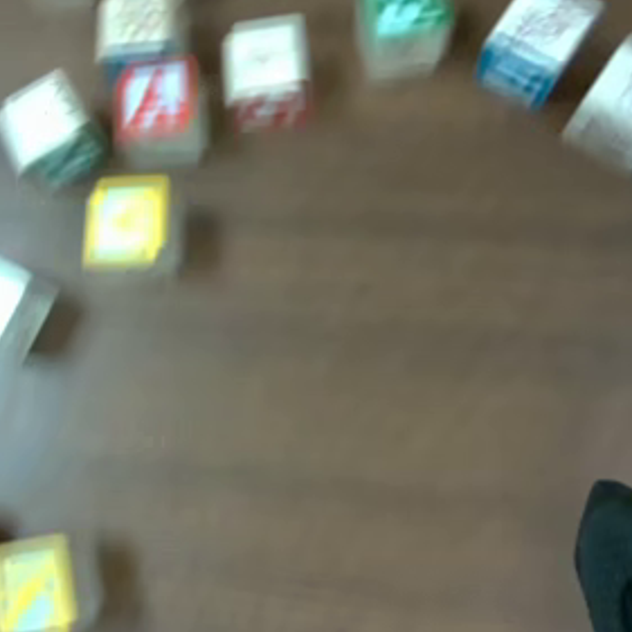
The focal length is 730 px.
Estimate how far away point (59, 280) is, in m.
0.313
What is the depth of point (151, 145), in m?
0.300
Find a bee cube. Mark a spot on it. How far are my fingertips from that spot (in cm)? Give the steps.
Where the fingertips would meet: pixel (225, 515), depth ~ 9.5 cm
Bee cube: pixel (266, 43), depth ~ 29.3 cm
Forward = object depth - fingertip depth = 29.3 - 9.5 = 19.8 cm
Right of the fingertips ~ 1.6 cm
Down from the fingertips ~ -11.7 cm
Distance = sqrt(forward**2 + right**2 + down**2) = sqrt(19.8**2 + 1.6**2 + (-11.7)**2) = 23.1 cm
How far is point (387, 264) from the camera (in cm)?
29.1
